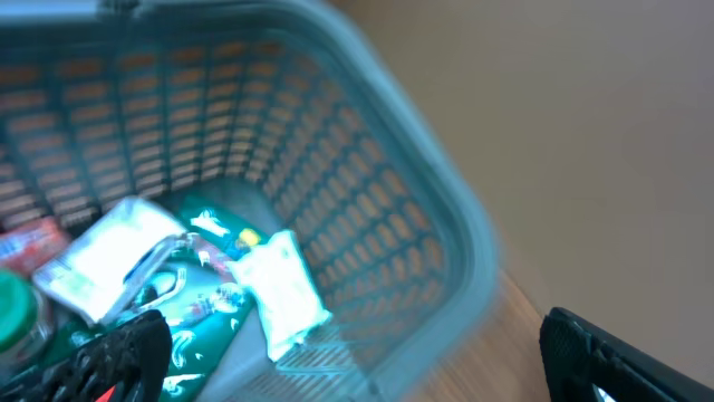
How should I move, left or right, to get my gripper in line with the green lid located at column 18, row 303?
Left for the green lid located at column 18, row 303.
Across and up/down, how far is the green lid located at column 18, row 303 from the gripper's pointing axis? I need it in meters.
Go 0.248 meters to the left and 0.109 meters down.
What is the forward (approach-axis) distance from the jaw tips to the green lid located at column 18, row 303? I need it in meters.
Estimated 0.131 meters.
